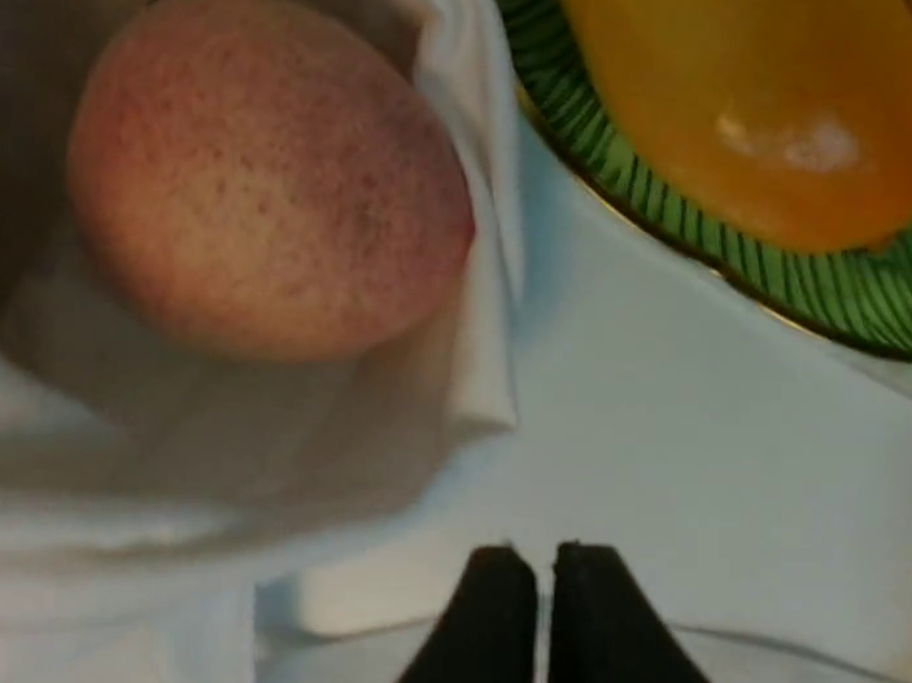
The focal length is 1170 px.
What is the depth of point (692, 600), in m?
0.293
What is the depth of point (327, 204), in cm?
20.9
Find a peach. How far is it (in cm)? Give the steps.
Location: (265, 175)
Edge pixels: (86, 235), (435, 115)
Span in pixels = √((435 - 86)² + (235 - 115)²) = 369 px
Real span ≈ 6.9 cm
Distance from the camera = focal length × real span / span in pixels = 1170 × 6.9 / 369 = 21.9 cm
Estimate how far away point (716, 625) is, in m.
0.293
